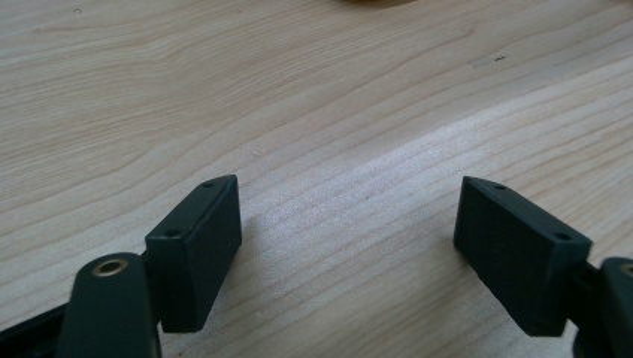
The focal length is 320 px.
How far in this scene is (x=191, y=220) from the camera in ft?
0.222

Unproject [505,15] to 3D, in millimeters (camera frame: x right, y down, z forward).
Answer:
(96, -82, 161)

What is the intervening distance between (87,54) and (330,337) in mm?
159

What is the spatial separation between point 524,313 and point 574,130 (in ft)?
0.313

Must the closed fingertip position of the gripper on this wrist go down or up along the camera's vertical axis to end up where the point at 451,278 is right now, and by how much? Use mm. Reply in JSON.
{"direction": "down", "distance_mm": 24}

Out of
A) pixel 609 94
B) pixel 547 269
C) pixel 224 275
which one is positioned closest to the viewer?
pixel 547 269

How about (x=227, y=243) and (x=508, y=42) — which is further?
(x=508, y=42)

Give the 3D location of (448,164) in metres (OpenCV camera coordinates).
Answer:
(0.049, -0.005, 0.118)

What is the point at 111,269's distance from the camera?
0.199 feet

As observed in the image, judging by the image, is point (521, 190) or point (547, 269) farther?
point (521, 190)

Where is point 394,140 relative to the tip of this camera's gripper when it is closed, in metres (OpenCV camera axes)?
(0.020, -0.021, 0.011)

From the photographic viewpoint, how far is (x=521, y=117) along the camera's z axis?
5.09 inches

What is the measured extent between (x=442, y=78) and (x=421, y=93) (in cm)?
1.4

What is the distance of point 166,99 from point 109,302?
101 millimetres

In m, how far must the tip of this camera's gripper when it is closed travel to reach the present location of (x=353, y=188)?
0.004

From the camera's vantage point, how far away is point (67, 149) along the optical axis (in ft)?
0.399

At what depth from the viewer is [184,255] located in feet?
0.204

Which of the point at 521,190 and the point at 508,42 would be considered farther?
the point at 508,42

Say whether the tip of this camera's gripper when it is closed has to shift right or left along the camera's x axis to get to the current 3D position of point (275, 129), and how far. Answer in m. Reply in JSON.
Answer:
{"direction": "left", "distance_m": 0.026}

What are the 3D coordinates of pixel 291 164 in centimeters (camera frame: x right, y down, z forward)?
(-0.8, -0.5, 11.8)

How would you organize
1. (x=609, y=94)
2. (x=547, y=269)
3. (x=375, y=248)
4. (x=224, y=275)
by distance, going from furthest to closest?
1. (x=609, y=94)
2. (x=375, y=248)
3. (x=224, y=275)
4. (x=547, y=269)

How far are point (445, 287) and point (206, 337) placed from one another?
7.1 cm

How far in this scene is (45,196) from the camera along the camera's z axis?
112 mm

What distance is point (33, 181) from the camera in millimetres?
115

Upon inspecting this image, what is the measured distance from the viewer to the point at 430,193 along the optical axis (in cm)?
11.3

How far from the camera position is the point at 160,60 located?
0.145 meters

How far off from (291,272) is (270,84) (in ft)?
0.262
